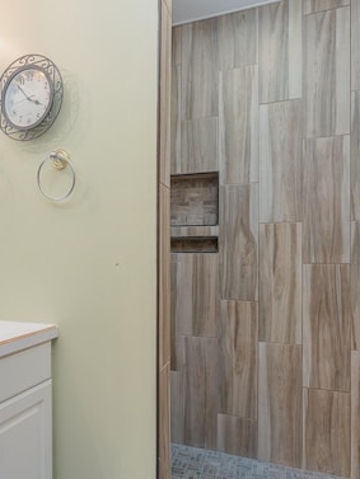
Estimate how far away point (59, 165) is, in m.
1.386
